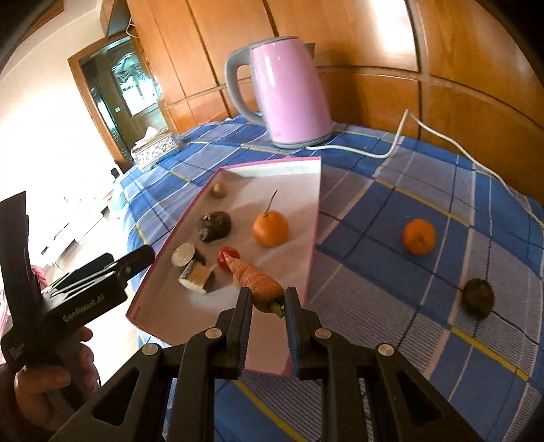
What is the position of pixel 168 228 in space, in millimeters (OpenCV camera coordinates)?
(-169, -15, 329)

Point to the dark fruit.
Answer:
(478, 298)

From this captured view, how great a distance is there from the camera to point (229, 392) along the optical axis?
14.6cm

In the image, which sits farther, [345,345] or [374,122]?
[374,122]

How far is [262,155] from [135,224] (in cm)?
31.7

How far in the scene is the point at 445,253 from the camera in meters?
0.18

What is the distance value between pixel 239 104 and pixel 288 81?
12.3cm

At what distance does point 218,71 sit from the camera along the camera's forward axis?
640mm

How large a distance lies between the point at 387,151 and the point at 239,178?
11.41 inches

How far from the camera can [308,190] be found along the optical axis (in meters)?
0.29

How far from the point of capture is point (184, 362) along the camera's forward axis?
2.17 inches

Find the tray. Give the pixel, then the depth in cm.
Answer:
(315,237), 19.7 cm

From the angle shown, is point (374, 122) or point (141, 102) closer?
point (374, 122)

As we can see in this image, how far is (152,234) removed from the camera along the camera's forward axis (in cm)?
33.3

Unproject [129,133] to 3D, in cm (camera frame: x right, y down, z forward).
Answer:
(-276.9, -208.4, 314.2)

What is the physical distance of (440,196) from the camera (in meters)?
0.23

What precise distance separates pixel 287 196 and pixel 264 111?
0.23m

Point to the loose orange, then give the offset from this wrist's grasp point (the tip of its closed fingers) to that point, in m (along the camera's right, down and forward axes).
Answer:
(418, 236), offset (0.152, -0.037, 0.042)

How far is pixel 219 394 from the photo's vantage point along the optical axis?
0.15 metres

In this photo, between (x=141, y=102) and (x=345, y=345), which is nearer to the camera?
(x=345, y=345)
